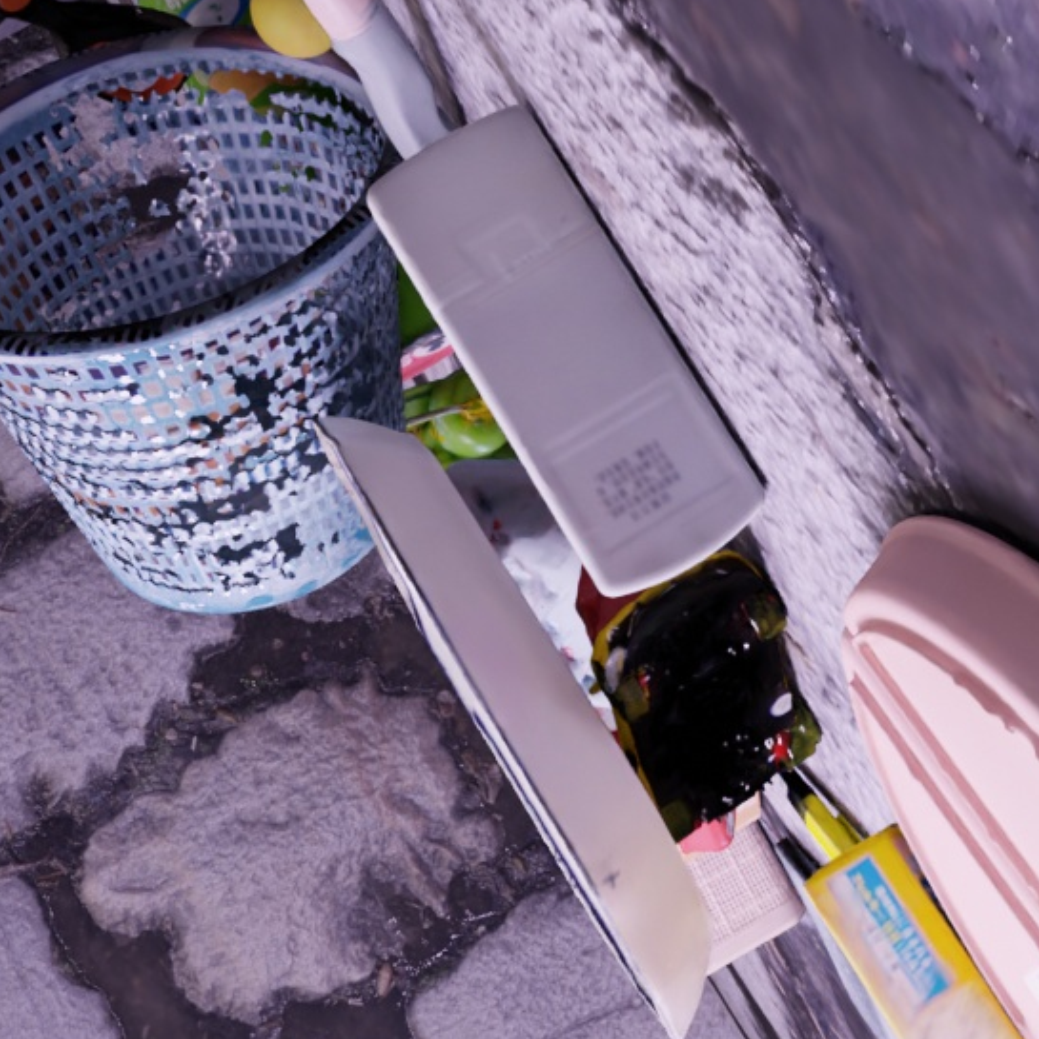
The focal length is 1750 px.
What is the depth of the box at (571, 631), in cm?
74.6
